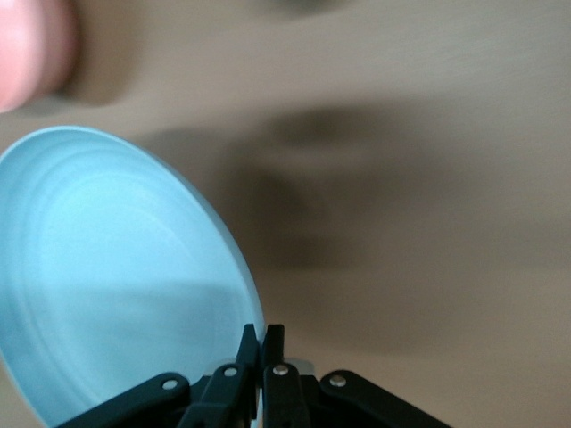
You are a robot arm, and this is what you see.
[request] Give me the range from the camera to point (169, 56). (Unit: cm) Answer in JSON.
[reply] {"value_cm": 25.4}
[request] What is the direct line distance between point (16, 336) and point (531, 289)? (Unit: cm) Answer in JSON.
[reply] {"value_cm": 34.1}
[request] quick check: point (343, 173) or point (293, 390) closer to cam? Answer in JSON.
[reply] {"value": "point (293, 390)"}
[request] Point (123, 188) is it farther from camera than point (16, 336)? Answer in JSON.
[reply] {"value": false}
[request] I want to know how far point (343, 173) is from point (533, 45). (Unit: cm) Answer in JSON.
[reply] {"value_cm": 12.9}
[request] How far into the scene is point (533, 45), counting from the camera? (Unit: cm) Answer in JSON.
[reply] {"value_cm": 18.9}
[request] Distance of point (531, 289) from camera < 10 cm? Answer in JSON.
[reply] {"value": false}
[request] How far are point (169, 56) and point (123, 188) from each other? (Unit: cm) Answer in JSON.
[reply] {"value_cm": 12.7}
